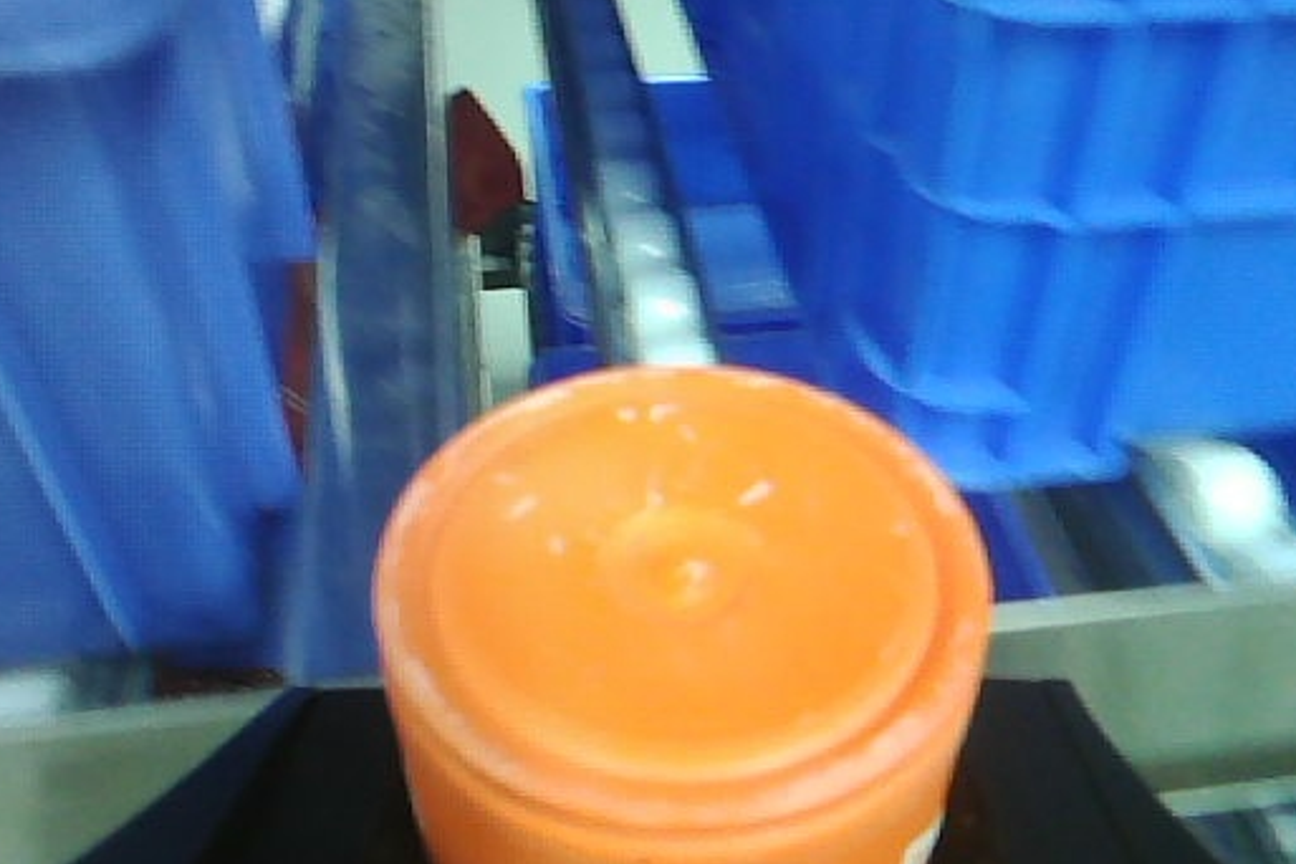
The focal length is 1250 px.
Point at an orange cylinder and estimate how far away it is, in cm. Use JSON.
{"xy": [683, 597], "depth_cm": 8.7}
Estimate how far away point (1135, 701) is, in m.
0.319
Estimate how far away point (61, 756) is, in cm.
25.3
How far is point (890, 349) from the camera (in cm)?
33.1
